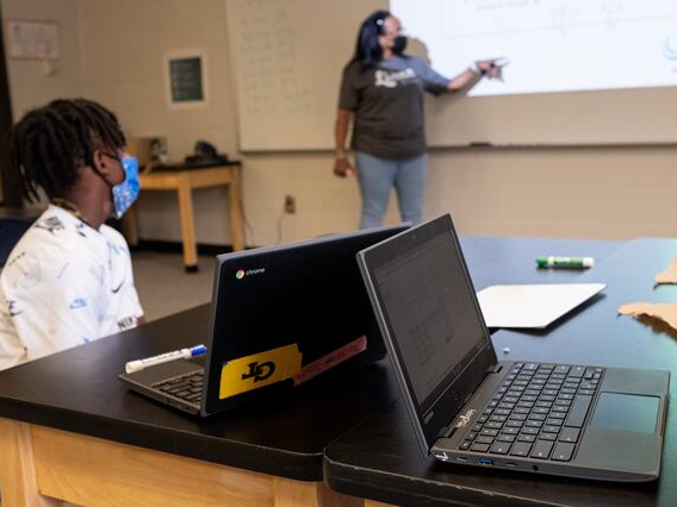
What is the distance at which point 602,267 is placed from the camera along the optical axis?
1675mm

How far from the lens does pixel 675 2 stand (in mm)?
3344

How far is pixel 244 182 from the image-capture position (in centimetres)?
507

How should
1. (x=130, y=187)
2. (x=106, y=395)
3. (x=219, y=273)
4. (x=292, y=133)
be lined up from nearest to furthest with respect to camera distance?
(x=219, y=273) < (x=106, y=395) < (x=130, y=187) < (x=292, y=133)

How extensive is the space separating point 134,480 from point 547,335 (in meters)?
0.65

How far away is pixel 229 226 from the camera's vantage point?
522cm

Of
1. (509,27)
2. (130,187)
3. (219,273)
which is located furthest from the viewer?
(509,27)

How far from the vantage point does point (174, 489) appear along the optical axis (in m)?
0.97

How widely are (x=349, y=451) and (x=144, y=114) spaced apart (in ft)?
16.4

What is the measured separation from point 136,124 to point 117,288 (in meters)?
4.16

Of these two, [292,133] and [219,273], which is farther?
[292,133]

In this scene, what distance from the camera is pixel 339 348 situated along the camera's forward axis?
1.05 metres

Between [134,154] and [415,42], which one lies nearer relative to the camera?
[415,42]

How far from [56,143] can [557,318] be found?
41.9 inches

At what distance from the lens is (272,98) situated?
4.74m

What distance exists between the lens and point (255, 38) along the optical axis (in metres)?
4.72

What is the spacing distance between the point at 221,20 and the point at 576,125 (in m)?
2.40

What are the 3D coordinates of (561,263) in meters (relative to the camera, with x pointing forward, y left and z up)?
(1.71, -0.50, -0.02)

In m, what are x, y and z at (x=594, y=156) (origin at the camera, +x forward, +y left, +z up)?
(3.77, -1.26, 0.48)

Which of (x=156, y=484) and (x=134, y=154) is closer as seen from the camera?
(x=156, y=484)

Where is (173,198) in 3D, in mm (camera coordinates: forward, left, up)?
(5512, 1190, 400)

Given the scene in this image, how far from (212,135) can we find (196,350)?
4.14 metres

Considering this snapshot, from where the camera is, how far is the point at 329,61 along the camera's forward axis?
4.43 meters
